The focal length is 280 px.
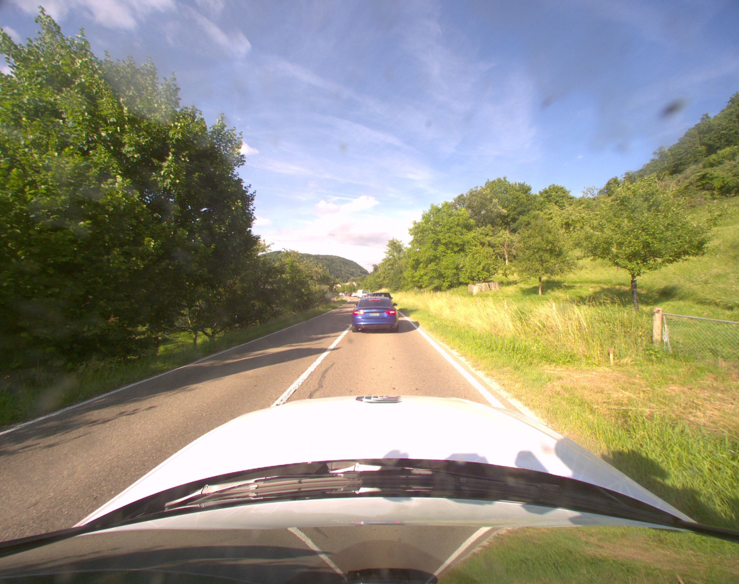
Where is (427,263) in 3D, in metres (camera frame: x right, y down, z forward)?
(6.69, -3.35, 34.92)

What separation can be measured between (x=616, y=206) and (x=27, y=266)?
1607cm

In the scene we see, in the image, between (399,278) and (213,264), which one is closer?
(213,264)

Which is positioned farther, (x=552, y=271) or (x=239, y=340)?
(x=552, y=271)

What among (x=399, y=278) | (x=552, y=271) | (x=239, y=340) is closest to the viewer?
(x=239, y=340)

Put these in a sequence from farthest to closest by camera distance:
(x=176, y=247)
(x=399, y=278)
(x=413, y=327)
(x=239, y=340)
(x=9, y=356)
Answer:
(x=399, y=278) > (x=413, y=327) > (x=239, y=340) > (x=176, y=247) > (x=9, y=356)

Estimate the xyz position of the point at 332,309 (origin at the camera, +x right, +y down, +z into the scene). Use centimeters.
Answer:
(-402, 185, 2658)

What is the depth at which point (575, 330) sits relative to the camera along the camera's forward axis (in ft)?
22.9

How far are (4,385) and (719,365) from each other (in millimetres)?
13601

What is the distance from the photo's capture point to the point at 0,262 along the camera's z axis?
4.48m

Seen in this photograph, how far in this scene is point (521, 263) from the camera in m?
18.9

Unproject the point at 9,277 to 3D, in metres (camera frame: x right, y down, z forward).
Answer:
(-5.67, -0.20, 4.29)

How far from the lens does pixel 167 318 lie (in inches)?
378

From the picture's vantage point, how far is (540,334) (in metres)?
7.16

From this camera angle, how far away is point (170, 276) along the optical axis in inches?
285

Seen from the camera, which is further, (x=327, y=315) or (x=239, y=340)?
(x=327, y=315)

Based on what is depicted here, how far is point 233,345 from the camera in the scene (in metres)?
8.34

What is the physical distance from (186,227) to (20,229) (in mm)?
4009

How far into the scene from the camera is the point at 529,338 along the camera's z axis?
6.94 metres

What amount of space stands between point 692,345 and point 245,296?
54.0 feet

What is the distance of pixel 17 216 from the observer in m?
4.27

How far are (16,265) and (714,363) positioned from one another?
12.7 m

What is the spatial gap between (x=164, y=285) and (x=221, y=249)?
2.32 m
